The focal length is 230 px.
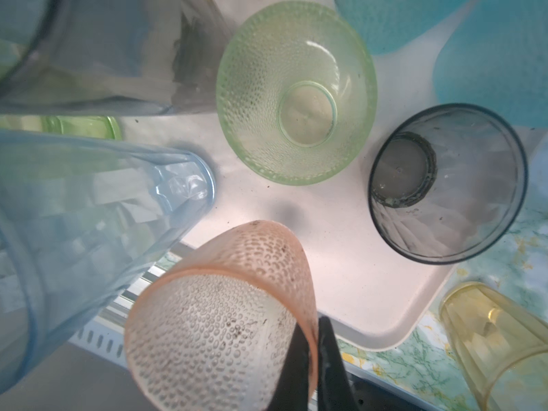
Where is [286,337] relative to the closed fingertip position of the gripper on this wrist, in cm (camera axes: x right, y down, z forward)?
(-0.6, 1.2, 2.0)

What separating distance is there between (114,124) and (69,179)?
13.6cm

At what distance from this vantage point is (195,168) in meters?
0.19

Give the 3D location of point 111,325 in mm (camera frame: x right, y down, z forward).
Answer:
(-162, 113, 259)

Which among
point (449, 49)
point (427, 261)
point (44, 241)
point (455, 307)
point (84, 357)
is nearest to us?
point (44, 241)

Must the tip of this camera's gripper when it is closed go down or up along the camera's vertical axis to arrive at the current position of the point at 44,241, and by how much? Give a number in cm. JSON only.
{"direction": "up", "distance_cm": 3.8}

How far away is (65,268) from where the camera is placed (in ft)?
0.30

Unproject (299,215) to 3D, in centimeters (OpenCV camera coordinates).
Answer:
(2.4, 0.8, 20.0)

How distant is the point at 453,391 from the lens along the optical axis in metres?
0.22

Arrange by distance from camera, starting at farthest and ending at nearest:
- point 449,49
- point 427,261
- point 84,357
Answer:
point 84,357
point 449,49
point 427,261

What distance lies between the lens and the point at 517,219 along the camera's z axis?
170 millimetres

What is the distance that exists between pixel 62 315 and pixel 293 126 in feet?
0.53

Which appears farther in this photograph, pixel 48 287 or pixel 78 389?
pixel 78 389

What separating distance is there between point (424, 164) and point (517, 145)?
3.23 inches

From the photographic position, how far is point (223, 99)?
0.11 meters

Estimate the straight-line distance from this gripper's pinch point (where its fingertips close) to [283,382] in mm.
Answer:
33

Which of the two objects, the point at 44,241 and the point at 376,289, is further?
the point at 376,289

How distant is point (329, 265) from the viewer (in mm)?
206

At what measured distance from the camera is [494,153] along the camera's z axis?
0.10 metres

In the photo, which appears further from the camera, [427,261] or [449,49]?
[449,49]

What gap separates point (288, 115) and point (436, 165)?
0.12 meters

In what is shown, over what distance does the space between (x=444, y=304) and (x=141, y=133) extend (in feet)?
0.98

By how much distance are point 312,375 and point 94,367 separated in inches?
12.01

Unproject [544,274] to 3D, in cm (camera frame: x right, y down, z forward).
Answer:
(24.0, 5.8, 17.6)

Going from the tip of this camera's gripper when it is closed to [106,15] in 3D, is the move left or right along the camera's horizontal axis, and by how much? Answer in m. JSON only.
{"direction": "left", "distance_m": 0.054}

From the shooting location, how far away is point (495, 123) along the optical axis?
0.09 m

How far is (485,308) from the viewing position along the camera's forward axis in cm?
15.8
